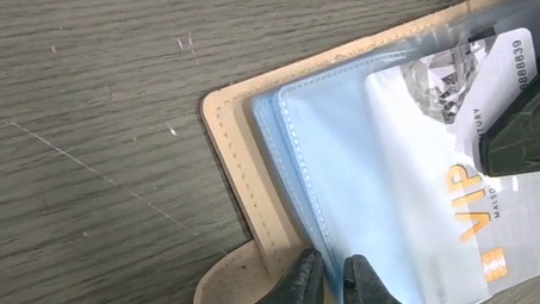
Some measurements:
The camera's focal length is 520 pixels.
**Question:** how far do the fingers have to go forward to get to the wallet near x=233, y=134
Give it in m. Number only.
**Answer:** 0.02

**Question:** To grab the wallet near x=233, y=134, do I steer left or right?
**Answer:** left

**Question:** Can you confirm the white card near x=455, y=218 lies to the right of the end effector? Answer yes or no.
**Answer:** yes

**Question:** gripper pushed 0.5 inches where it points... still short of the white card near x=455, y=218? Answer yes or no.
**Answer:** yes

